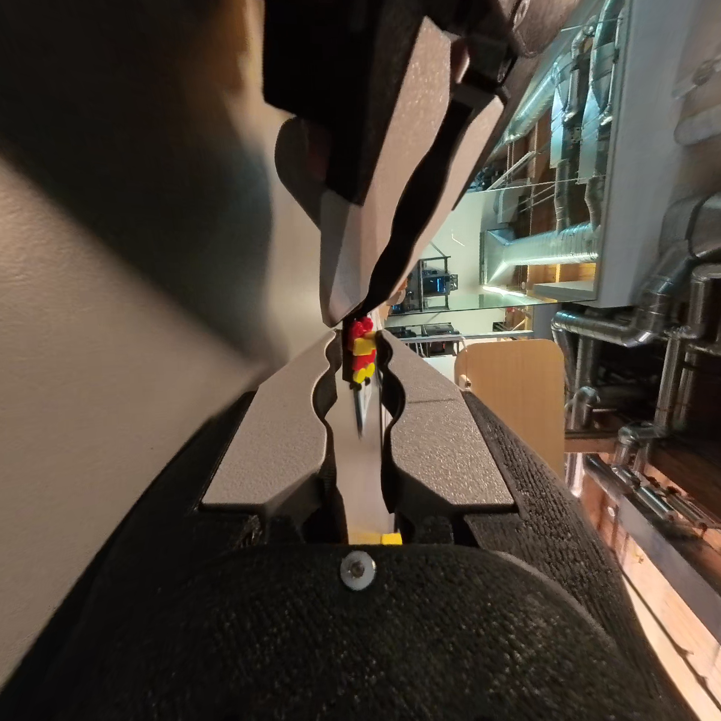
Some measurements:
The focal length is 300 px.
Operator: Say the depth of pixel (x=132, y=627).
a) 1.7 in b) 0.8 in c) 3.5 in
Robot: a
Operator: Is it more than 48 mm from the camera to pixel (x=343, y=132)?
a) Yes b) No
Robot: a
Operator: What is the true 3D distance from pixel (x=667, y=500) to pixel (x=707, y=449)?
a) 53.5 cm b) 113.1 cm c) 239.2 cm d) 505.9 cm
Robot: a
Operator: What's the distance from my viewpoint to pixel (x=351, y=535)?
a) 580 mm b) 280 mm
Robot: b
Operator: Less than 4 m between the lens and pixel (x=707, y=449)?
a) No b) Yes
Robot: b
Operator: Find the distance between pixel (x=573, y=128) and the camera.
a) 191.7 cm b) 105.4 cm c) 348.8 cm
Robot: c
